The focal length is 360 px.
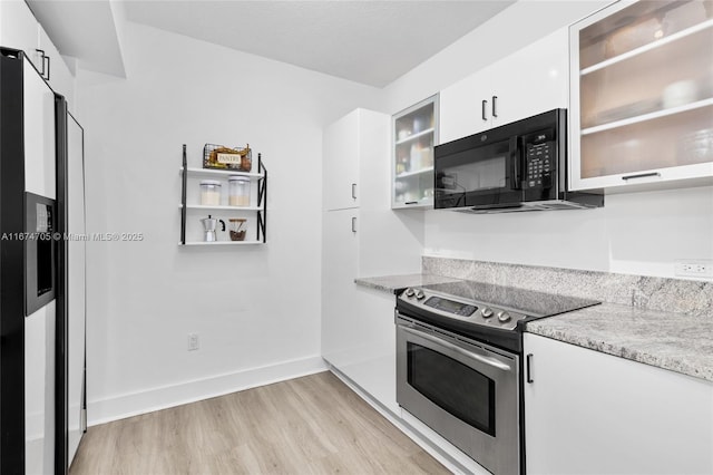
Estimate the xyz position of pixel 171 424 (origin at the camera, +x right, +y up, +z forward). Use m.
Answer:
(-1.15, -1.16, 2.25)

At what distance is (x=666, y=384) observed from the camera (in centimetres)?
101

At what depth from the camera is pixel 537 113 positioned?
1697 millimetres

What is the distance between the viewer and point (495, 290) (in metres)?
2.09

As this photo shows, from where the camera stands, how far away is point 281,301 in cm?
291

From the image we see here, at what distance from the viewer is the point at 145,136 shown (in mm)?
2414

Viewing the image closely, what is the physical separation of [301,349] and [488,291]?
1.66m

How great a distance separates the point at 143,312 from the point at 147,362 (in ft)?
1.12

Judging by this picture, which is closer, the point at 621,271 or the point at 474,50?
the point at 621,271

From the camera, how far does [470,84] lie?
2045mm

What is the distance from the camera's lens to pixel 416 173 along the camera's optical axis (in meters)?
2.53

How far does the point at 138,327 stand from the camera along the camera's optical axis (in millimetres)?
2414

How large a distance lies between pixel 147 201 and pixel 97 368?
111cm

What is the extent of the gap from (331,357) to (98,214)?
191 cm

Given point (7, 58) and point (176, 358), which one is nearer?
point (7, 58)

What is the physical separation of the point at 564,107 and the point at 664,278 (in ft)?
2.77

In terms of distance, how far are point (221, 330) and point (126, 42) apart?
2.03 meters

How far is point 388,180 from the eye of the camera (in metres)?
2.71

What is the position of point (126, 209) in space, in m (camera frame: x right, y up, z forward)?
(-1.50, 0.19, 2.37)

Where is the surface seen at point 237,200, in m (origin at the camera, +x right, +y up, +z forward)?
(-0.86, 0.27, 2.62)

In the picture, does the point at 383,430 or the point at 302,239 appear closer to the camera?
the point at 383,430

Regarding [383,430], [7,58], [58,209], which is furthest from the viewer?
[383,430]

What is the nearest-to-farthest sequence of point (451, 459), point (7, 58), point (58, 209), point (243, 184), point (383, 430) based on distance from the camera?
1. point (7, 58)
2. point (58, 209)
3. point (451, 459)
4. point (383, 430)
5. point (243, 184)
